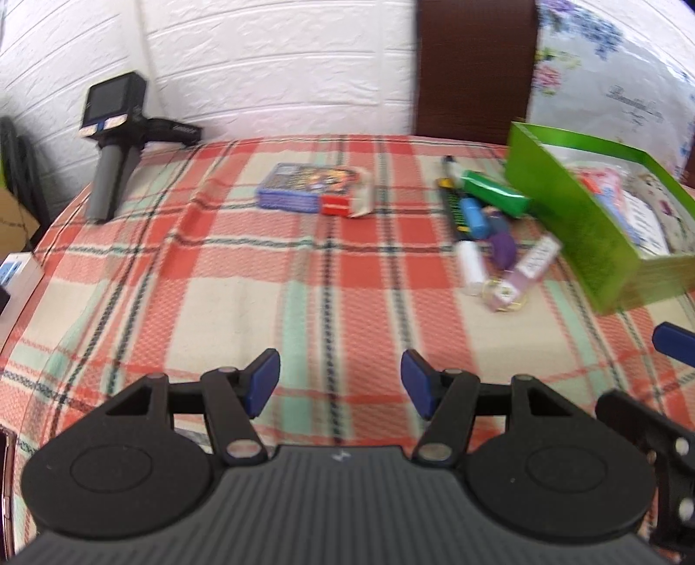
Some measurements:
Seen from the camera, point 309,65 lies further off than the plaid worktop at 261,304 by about 140 millimetres.
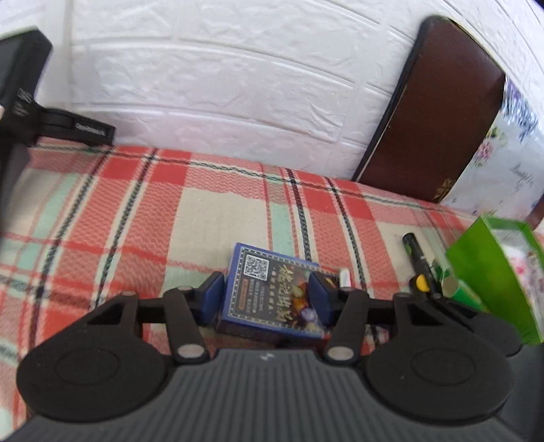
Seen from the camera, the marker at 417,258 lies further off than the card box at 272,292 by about 77 millimetres.
